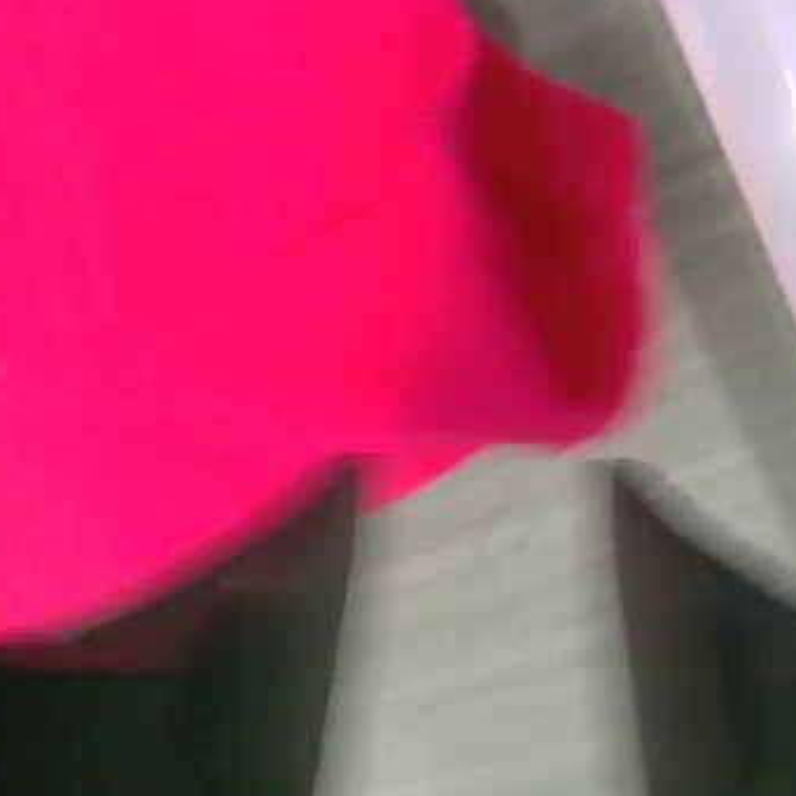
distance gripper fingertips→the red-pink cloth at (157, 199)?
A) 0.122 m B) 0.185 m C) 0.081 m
A)
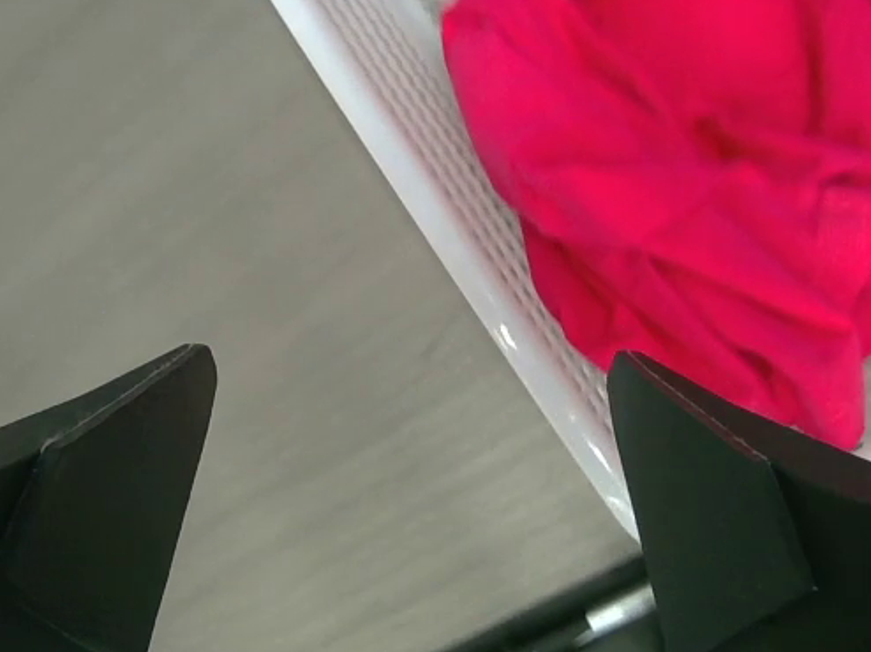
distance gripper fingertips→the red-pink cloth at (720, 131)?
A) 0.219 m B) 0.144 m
A)
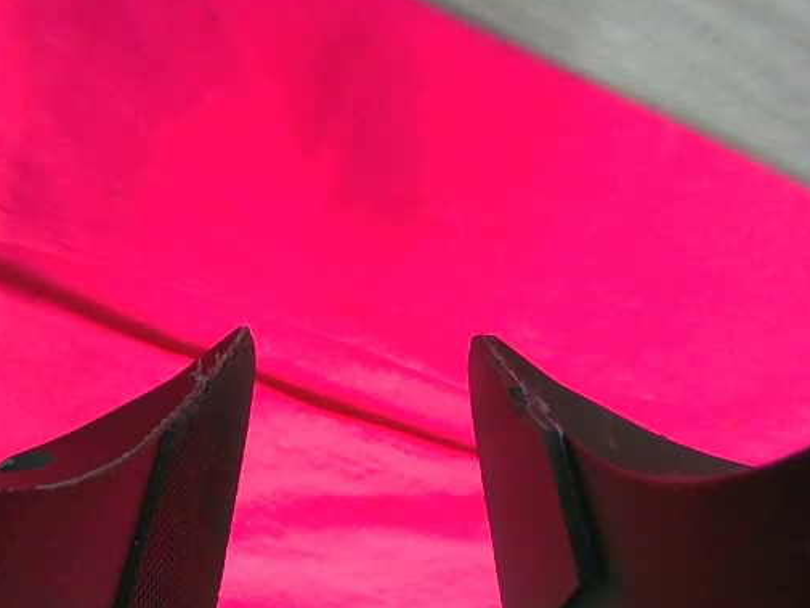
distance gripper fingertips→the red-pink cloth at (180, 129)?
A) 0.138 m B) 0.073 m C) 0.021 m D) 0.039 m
B)
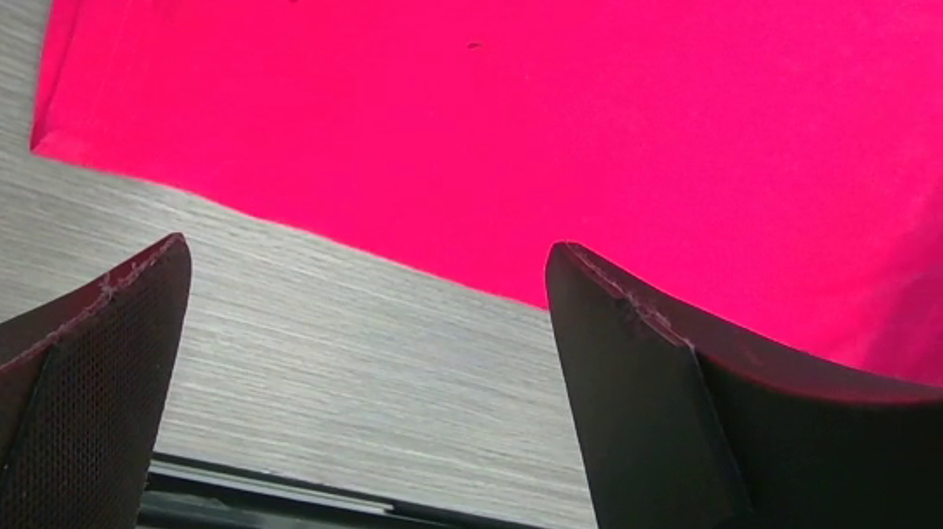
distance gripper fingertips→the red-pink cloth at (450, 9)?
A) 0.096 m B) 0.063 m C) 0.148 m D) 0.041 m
C)
